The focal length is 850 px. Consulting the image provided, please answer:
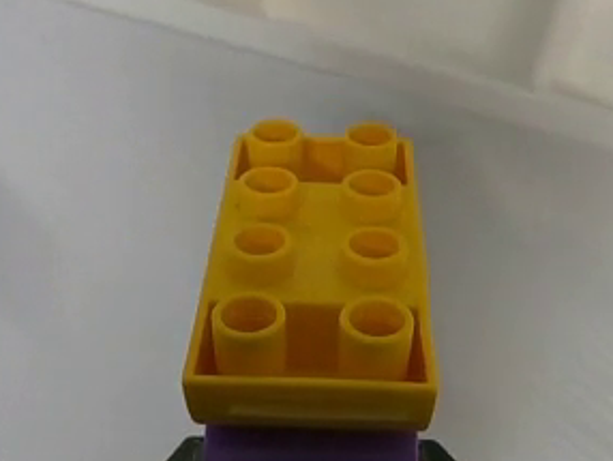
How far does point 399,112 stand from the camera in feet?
0.787

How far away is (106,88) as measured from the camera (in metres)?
0.272

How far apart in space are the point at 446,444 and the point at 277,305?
0.483ft

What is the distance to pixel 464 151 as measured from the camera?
0.234 m

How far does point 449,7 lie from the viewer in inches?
9.12

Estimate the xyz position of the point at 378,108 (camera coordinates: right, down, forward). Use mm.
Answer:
(20, -34, 242)

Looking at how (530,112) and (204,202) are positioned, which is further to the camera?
(204,202)

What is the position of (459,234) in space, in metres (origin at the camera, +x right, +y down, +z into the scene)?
(0.043, 0.001, 0.236)

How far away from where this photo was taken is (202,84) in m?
0.260

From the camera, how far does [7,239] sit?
28.9 centimetres

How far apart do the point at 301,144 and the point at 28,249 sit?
0.551 feet

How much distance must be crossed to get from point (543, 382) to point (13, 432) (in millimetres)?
184

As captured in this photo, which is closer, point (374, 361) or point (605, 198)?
point (374, 361)

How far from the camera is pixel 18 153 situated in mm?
285

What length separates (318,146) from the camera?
5.89 inches

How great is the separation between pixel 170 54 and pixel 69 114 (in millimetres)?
41

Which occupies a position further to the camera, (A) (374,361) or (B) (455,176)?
(B) (455,176)

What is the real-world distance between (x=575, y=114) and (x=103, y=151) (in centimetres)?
14.4

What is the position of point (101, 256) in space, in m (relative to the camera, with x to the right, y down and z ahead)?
(-0.066, 0.009, 0.277)

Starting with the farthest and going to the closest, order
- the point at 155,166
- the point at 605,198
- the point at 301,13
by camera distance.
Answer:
1. the point at 155,166
2. the point at 301,13
3. the point at 605,198

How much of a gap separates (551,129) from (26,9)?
169mm

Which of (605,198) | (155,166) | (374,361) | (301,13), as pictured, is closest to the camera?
(374,361)

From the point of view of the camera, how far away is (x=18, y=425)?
29.4 cm
